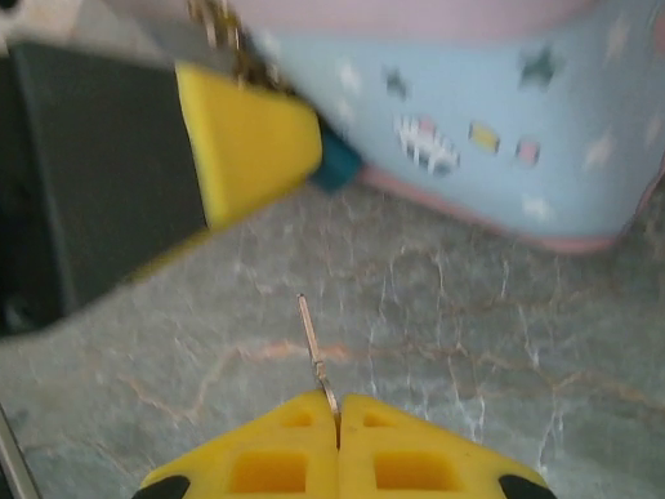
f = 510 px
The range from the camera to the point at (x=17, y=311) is 109 millimeters.
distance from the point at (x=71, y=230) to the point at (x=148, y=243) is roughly 15 millimeters
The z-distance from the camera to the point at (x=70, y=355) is 378 millimeters.
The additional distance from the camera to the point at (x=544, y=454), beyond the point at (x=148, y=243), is 39 millimeters.
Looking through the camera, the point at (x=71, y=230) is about 103 millimeters away.
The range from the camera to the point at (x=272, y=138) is 121 millimeters.
